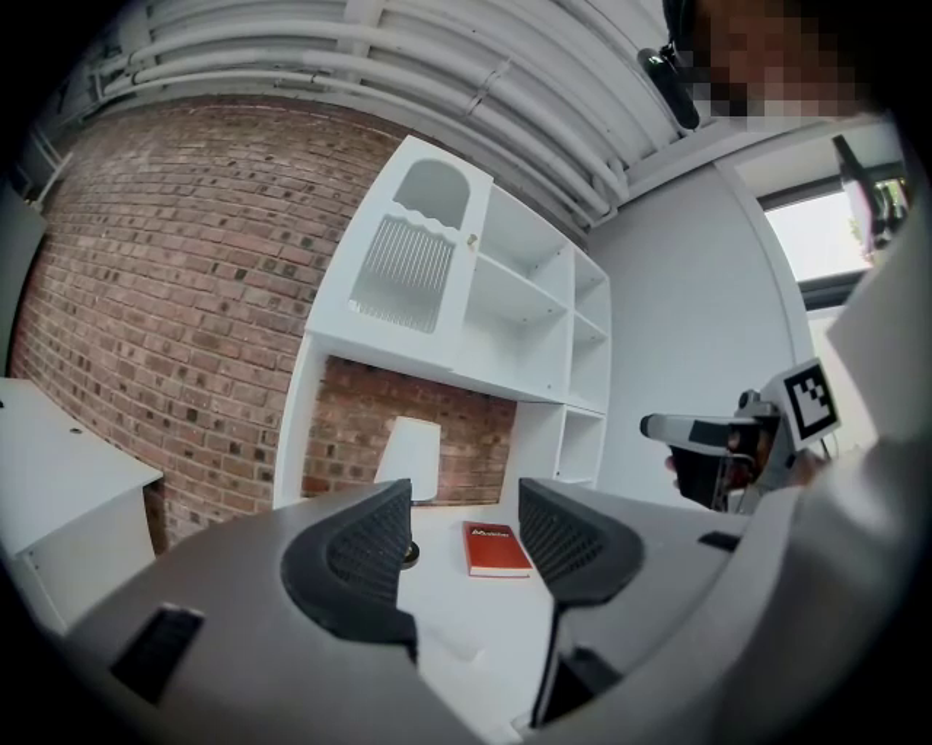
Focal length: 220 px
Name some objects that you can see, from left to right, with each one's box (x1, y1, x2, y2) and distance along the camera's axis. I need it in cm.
white cabinet: [274, 137, 610, 506]; 47.0 cm
white desk lamp: [376, 416, 441, 567]; 47.1 cm
red book: [463, 522, 532, 578]; 53.5 cm

